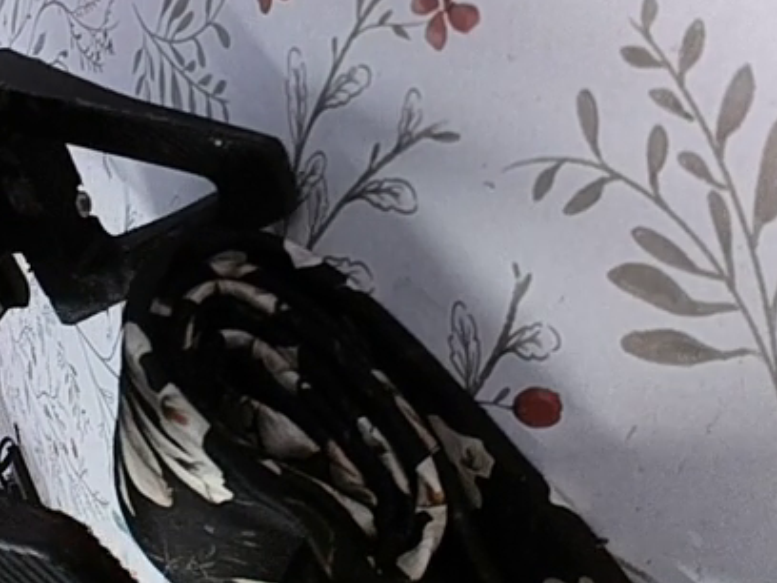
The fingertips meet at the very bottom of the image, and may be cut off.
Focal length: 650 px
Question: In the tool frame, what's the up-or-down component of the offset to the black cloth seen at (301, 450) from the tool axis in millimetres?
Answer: up by 24

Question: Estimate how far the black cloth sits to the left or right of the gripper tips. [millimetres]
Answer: left by 8

